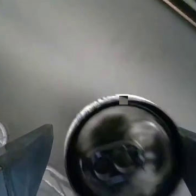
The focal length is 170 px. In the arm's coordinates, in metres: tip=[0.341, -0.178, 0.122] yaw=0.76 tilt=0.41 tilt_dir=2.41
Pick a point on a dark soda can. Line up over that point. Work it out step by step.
Dark soda can: pixel (121, 143)
Spot straight below the gripper: (110, 128)
Offset right in the picture: about 0.002 m
Offset up in the picture: about -0.002 m
Picture right, in the arm's axes = (cos(yaw), sin(yaw)) = (cos(0.76), sin(0.76)) = (0.725, 0.689)
Picture up, in the arm's axes = (-sin(yaw), cos(yaw)) = (-0.689, 0.725)
Move = offset right * picture right + offset up * picture up = 0.002 * (0.725, 0.689) + (-0.002) * (-0.689, 0.725) = (0.003, 0.000) m
Target = tip + move = (0.341, -0.178) + (0.003, 0.000) = (0.344, -0.178) m
Distance to move = sqrt(0.003^2 + 0.000^2) = 0.003 m
Lined up before the move (within 0.02 m)? 0.003 < 0.02, so yes
